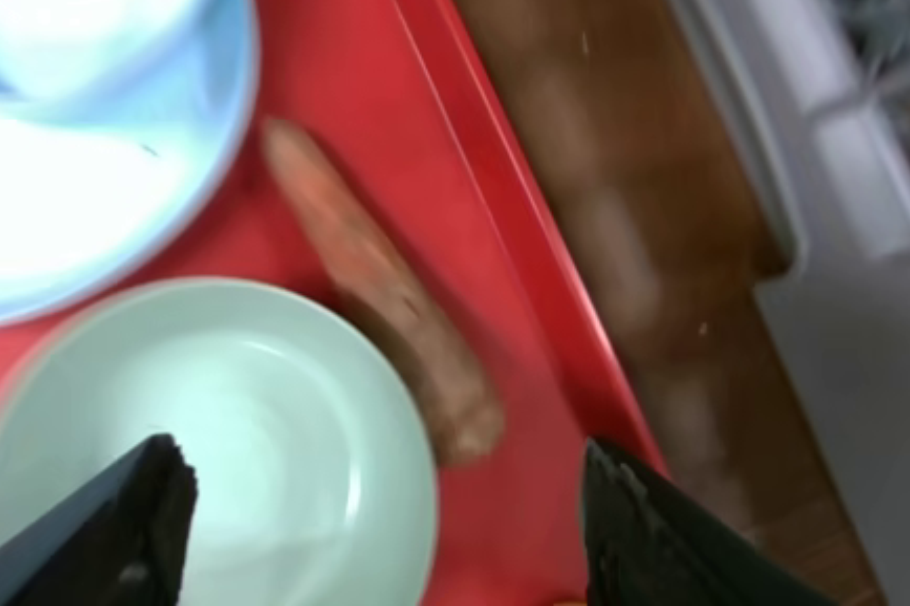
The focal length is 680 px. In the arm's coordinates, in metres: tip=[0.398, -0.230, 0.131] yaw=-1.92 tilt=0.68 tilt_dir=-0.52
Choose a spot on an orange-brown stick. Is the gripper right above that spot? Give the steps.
Orange-brown stick: at (397, 313)
Where the gripper would land: (327, 418)
Gap right in the picture ≈ 0.020 m
Gap up in the picture ≈ 0.033 m
Picture right, in the arm's axes = (cos(yaw), sin(yaw)) = (cos(-1.92), sin(-1.92)) = (-0.342, -0.940)
Picture up, in the arm's axes = (-sin(yaw), cos(yaw)) = (0.940, -0.342)
Move = gap right × picture right + gap up × picture up = 0.020 × (-0.342, -0.940) + 0.033 × (0.940, -0.342) = (0.024, -0.030) m
New position = tip + move = (0.398, -0.230) + (0.024, -0.030) = (0.422, -0.260) m
Distance to move = √(0.024² + (-0.030)²) = 0.038 m
Lined up (within 0.02 m)? 0.038 ≥ 0.02, so no
